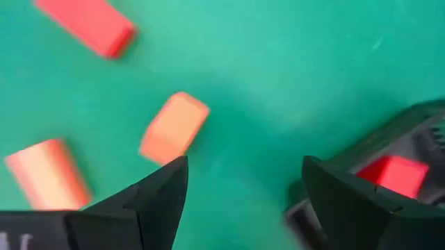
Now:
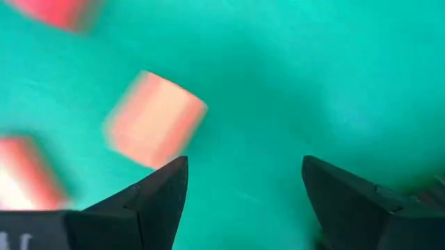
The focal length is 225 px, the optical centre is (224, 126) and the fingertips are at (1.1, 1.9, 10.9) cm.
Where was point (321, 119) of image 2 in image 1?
[278, 119]
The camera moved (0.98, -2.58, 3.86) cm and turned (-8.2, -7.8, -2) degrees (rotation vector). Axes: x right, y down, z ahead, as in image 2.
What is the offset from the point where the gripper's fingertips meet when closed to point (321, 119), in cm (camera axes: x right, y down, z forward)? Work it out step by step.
Match in image 1: (278, 119)
Lens distortion: small
Without the rotation = (278, 119) rotated by (8.2, 7.8, 2) degrees = (314, 88)
Disparity in y = 88 - 119 = -31 px
Pixels from centre = 88 - 126 = -38 px
Depth = (focal length × move down - pixels from centre × move ahead) / disparity = (225 × (-2.58) - (-38) × 3.86) / (-31) = (-580.5 - (-146.68)) / (-31) = -433.82 / (-31) = 14.0 cm
Right of the camera = (x - centre x) × depth / focal length = (321 - 224) × 14.0 / 225 = 6.0 cm
Down from the camera = (y - centre y) × depth / focal length = (119 - 126) × 14.0 / 225 = -0.4 cm
Offset = (right, down, depth) - fingertips = (6.0, -0.4, 14.0) - (1.1, 1.9, 10.9) = (4.9, -2.3, 3.1) cm
Between the fingers? no
